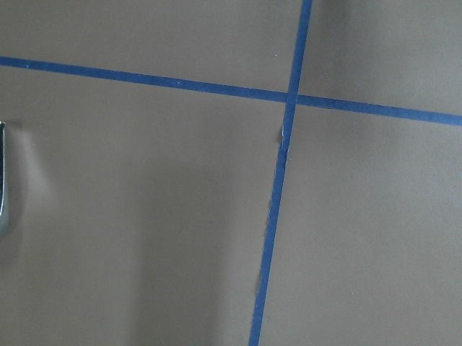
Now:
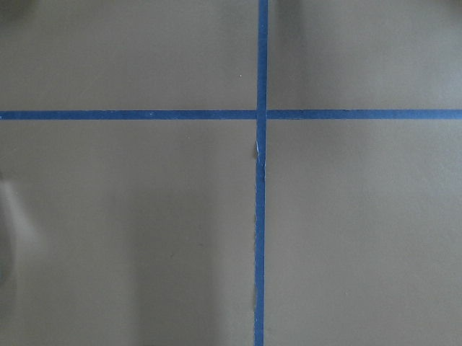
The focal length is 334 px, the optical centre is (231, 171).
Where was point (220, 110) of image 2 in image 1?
[250, 88]
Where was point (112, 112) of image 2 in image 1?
[139, 75]
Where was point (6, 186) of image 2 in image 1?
[25, 136]
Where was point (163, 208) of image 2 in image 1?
[178, 180]
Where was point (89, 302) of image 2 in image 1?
[91, 263]
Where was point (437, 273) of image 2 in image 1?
[449, 286]
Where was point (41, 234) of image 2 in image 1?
[53, 189]
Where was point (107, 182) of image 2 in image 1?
[125, 146]
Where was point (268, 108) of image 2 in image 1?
[299, 93]
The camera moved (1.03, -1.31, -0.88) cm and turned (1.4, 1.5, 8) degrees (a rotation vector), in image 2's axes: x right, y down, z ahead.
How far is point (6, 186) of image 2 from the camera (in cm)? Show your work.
In image 1: (25, 136)
Lens distortion: small
Without the rotation = (25, 136) rotated by (-1.4, -1.5, -8) degrees = (11, 174)
Shift in y = 174 - 186 = -12 px
Pixels from centre = 174 - 171 = 3 px
Depth = (focal length * move down - pixels from centre * move ahead) / shift = (334 * (-1.31) - 3 * (-0.88)) / (-12) = (-437.54 - (-2.64)) / (-12) = -434.9 / (-12) = 36.2 cm
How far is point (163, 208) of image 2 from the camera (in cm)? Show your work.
In image 1: (178, 180)
Lens distortion: small
Without the rotation = (178, 180) rotated by (-1.4, -1.5, -8) degrees = (171, 196)
Shift in y = 196 - 208 = -12 px
Pixels from centre = 196 - 171 = 25 px
Depth = (focal length * move down - pixels from centre * move ahead) / shift = (334 * (-1.31) - 25 * (-0.88)) / (-12) = (-437.54 - (-22)) / (-12) = -415.54 / (-12) = 34.6 cm
